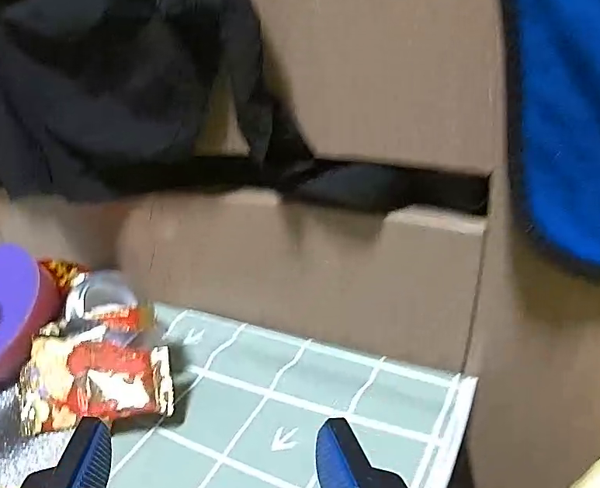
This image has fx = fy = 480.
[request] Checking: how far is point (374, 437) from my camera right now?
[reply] Close to 0.232 metres.
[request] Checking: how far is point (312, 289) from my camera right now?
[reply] Close to 0.291 metres.
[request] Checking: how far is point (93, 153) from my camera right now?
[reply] Close to 0.294 metres.
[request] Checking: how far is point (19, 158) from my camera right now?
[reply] Close to 0.281 metres.
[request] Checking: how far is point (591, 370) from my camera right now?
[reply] Close to 0.231 metres.
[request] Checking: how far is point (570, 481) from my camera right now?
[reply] Close to 0.263 metres.
